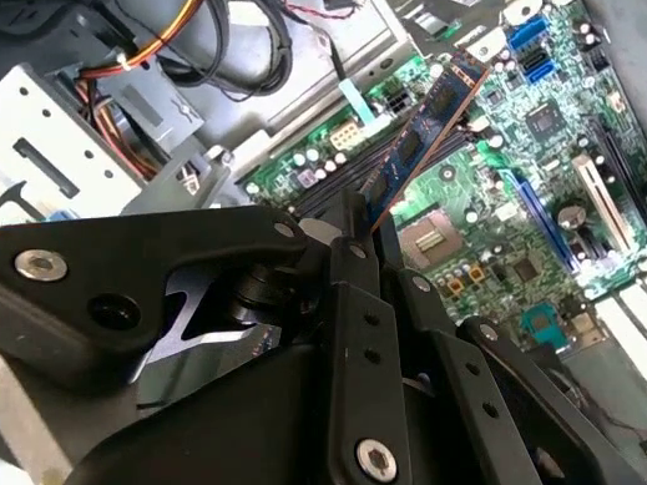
Work out how far the surface at (264,33) is from the camera's viewpoint. Use centimetres. A rough figure will do. -> 32
Distance of the ram seen at (424,142) from the lens, in centimetres? A rough figure will do. -> 14
Camera-wise, the green motherboard seen at (527,188) or the surface at (410,409), which is closer? -> surface at (410,409)
So how far away from us is the surface at (14,31) in this picture, in centimetres? A rough figure will do. -> 22
Work out how far the ram seen at (424,142) is from the green motherboard seen at (527,188). Use centimetres. A rough figure will do. -> 24
